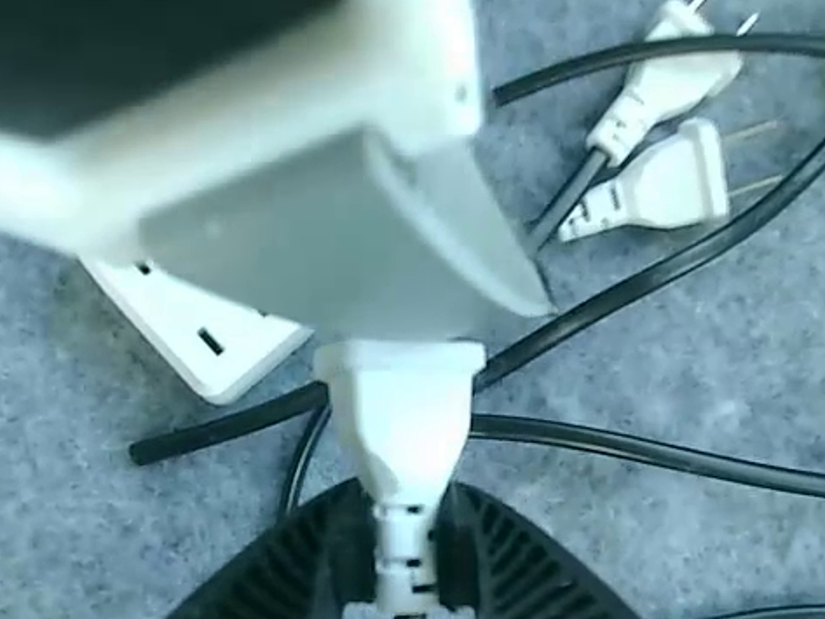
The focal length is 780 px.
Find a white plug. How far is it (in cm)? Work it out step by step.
Location: (398, 436)
Edge pixels: (394, 614), (398, 344)
Apparent size = √((398 - 394)² + (614 - 344)²) = 270 px
Physical size ≈ 4.0 cm
Distance from the camera = focal length × physical size / apparent size = 780 × 4.0 / 270 = 11.6 cm
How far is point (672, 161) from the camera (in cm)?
18.1
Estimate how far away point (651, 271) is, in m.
0.18
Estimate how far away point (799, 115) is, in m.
0.20
